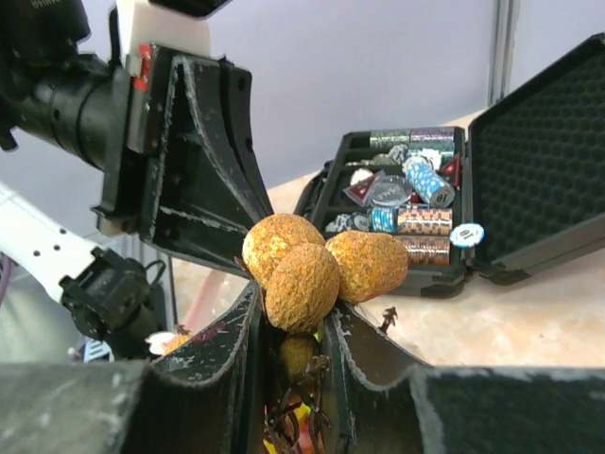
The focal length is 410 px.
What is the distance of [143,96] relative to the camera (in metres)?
0.188

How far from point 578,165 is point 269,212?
16.01 inches

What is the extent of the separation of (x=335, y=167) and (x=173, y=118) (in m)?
0.486

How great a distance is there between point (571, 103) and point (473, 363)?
360mm

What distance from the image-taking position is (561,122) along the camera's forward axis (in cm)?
51.6

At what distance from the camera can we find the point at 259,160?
2.603ft

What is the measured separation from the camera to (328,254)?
4.18 inches

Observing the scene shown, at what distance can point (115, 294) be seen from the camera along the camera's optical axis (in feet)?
1.486

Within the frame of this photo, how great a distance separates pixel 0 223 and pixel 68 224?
0.341 m

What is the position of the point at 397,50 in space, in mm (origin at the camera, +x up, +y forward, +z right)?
(322, 743, 174)

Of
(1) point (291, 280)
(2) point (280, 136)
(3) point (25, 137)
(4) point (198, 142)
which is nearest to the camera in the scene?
(1) point (291, 280)

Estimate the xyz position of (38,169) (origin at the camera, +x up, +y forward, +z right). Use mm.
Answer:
(95, 677, -437)

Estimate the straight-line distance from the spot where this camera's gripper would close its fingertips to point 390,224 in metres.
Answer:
0.397

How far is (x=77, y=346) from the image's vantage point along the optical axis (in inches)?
22.62

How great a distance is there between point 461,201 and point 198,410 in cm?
54.7

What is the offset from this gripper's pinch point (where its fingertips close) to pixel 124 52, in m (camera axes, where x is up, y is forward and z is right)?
(0.101, 0.038, -0.079)

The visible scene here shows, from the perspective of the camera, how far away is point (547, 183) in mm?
471

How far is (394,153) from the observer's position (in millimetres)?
647

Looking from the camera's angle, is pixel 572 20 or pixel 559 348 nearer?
pixel 559 348

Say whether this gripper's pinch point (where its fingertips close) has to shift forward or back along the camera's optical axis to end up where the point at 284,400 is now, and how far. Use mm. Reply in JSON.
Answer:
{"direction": "back", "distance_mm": 45}

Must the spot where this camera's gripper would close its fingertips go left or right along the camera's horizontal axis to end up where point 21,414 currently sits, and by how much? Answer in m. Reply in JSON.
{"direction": "left", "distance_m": 0.020}

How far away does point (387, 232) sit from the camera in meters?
0.528

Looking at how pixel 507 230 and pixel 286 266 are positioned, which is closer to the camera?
pixel 286 266

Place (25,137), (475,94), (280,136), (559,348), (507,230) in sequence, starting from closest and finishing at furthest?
(559,348), (507,230), (25,137), (280,136), (475,94)

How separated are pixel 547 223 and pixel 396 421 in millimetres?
474

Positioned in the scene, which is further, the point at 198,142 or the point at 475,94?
the point at 475,94

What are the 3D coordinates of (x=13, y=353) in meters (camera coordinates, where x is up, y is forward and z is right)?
(-0.183, 0.590, -0.419)
